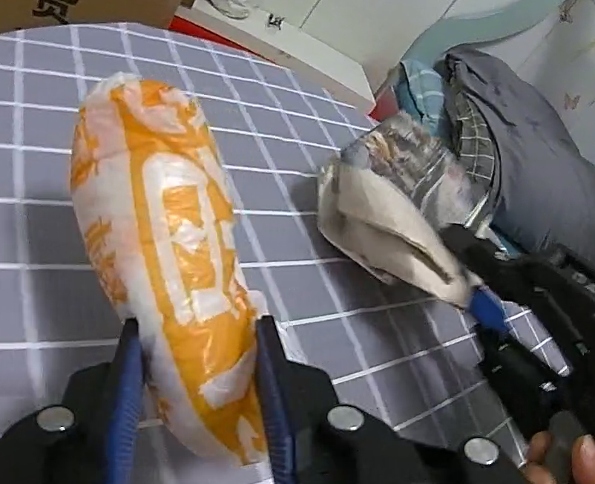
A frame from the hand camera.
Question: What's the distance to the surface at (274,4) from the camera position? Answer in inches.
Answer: 57.0

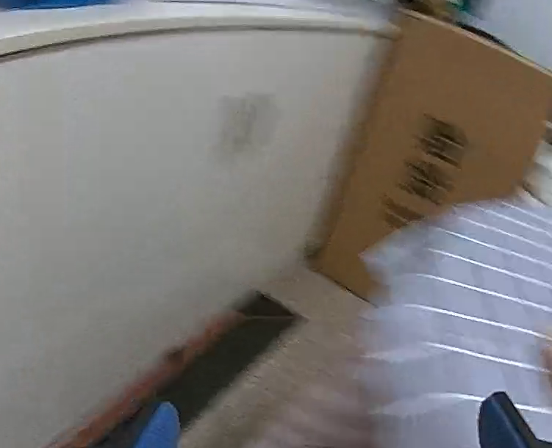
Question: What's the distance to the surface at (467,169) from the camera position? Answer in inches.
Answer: 41.5

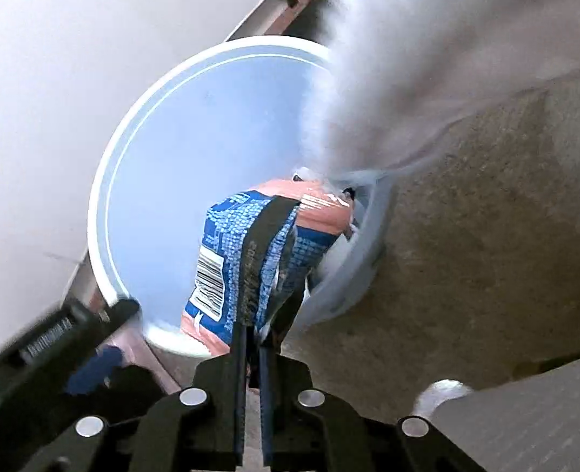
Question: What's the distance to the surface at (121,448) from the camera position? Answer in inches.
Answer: 2.4

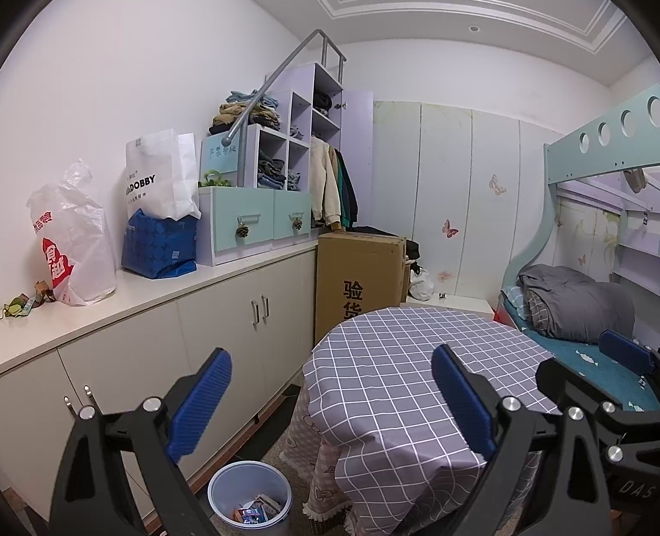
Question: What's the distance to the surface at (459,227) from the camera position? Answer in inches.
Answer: 68.9

